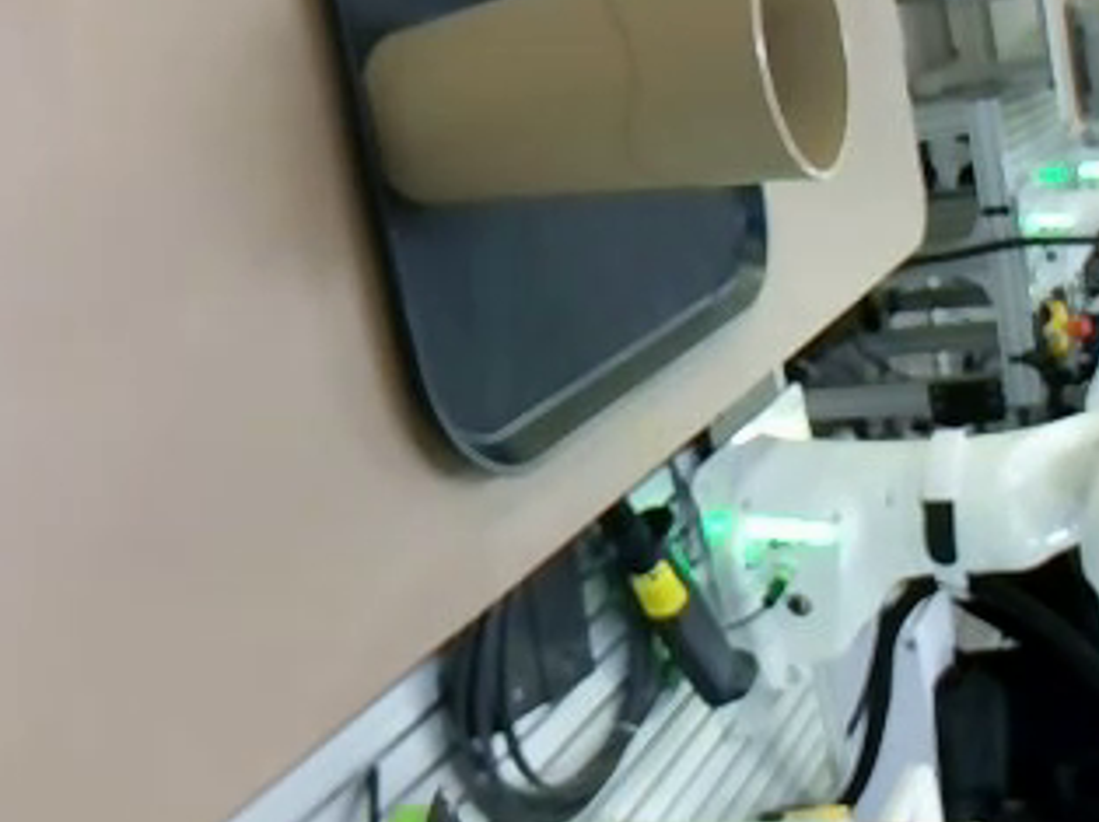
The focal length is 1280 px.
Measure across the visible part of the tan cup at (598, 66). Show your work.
Real size ≈ 16.5 cm
Edge pixels: (370, 89), (840, 42)
Size in the image = √((840 − 370)² + (89 − 42)²) = 472 px
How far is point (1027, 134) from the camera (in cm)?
276.4
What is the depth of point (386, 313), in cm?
44.4
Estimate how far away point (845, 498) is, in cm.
98.6
